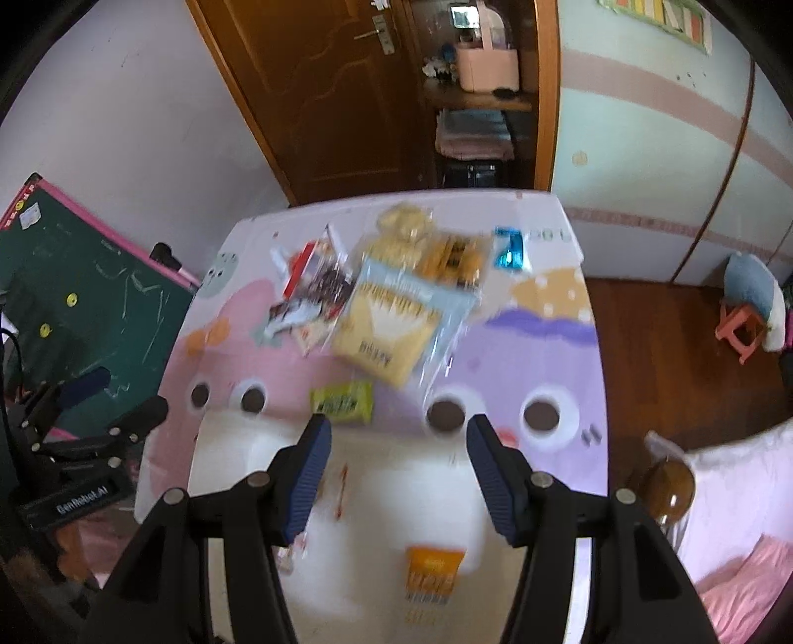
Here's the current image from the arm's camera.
Point to the green packet. x=343, y=402
